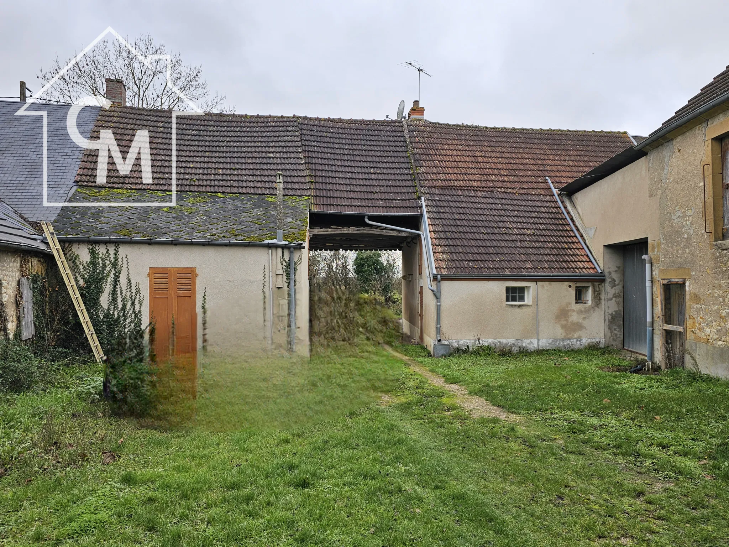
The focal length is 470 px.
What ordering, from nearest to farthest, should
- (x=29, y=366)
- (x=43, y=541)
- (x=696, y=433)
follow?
(x=43, y=541) < (x=696, y=433) < (x=29, y=366)

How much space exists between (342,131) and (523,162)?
6.44 meters

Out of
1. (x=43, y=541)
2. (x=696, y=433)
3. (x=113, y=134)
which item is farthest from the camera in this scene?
(x=113, y=134)

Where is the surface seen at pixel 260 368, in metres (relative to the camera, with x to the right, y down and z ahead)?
(-1.63, 1.49, 7.30)

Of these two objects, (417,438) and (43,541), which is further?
(417,438)

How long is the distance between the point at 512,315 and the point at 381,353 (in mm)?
4855

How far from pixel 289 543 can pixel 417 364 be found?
26.3 feet

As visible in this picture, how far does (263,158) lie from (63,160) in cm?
542

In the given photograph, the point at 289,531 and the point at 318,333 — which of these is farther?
the point at 318,333

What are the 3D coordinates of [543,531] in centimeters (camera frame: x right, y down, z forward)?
(142, 204, 371)

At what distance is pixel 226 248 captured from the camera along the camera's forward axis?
10219mm

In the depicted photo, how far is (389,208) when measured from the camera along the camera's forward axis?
13.8 metres

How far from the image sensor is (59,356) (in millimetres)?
9344

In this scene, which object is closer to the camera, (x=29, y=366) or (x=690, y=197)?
(x=29, y=366)

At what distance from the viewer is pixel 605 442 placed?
5.65 metres

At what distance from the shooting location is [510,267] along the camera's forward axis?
12.6 metres

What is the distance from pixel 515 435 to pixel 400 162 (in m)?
11.3

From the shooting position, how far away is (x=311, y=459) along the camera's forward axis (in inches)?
196

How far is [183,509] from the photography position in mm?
3912

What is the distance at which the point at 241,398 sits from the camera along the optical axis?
634cm

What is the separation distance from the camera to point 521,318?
12578mm

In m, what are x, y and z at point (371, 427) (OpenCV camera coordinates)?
(0.09, 2.01, 6.12)

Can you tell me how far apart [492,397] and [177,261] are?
6.98 metres
